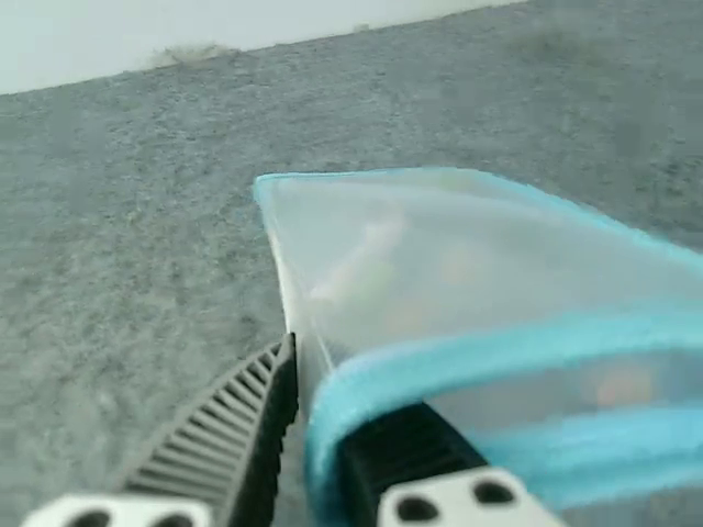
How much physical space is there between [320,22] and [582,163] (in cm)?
23.0

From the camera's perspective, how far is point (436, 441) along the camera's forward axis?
8.7 cm

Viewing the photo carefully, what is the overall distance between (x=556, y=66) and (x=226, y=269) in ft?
0.91

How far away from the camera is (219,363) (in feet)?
0.70

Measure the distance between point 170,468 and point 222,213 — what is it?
20.2 cm

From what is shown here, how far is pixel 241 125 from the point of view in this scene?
12.68 inches

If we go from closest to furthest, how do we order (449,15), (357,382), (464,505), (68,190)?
(464,505), (357,382), (68,190), (449,15)

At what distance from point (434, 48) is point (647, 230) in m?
0.21

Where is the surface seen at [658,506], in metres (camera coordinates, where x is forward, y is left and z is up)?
(0.176, -0.110, -0.087)

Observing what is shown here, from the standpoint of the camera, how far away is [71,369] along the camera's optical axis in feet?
0.70

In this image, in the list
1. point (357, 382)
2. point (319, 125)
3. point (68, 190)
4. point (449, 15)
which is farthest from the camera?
point (449, 15)

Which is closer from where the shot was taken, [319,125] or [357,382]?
[357,382]

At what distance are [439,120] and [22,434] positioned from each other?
0.28 meters

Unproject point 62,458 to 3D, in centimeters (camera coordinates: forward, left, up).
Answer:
(19.0, 11.0, -7.5)

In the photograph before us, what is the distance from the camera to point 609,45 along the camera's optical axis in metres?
0.38

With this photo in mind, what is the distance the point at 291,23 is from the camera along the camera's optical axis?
384 mm

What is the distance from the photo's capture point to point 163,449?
0.288 ft

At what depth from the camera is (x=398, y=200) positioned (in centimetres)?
26.0

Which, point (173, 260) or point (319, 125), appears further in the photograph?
point (319, 125)

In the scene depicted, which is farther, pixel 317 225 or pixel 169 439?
pixel 317 225

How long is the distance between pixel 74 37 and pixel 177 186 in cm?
14.6

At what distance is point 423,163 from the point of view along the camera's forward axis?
29.5 centimetres

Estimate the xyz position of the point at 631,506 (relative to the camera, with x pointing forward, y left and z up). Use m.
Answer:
(0.176, -0.100, -0.087)
